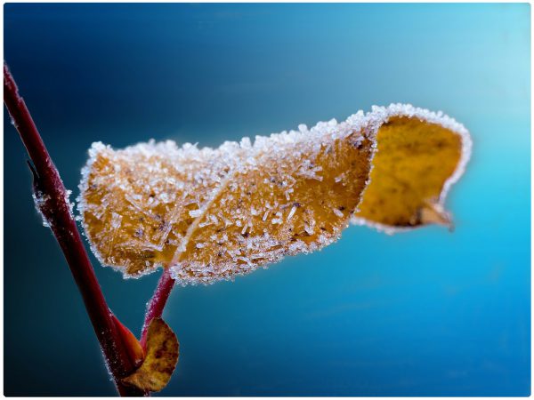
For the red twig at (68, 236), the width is 2 mm.
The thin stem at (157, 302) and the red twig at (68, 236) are 12 mm apart.
